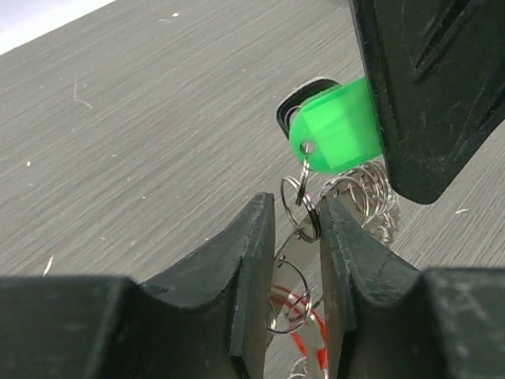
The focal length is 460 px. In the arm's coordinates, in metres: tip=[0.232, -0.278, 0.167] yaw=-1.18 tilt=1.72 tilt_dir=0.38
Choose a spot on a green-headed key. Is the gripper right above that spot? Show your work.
Green-headed key: at (336, 128)
Spot straight below the gripper: (296, 205)
Error right in the image ≈ 0.014 m
Error up in the image ≈ -0.006 m, after correcting for the viewing angle (in raw pixels, the point is above the landing spot)
Image right, in the arm's axes = (cos(yaw), sin(yaw)) = (cos(-1.18), sin(-1.18)) = (0.381, -0.925)
Image up, in the arm's axes = (-sin(yaw), cos(yaw)) = (0.925, 0.381)
Move = error right * image right + error up * image up = 0.014 * (0.381, -0.925) + (-0.006) * (0.925, 0.381) = (0.000, -0.015) m
Goal = tip + move = (0.232, -0.278) + (0.000, -0.015) = (0.232, -0.293) m
Length of the move = sqrt(0.000^2 + (-0.015)^2) = 0.015 m
Lined up (within 0.02 m)? 0.015 < 0.02, so yes
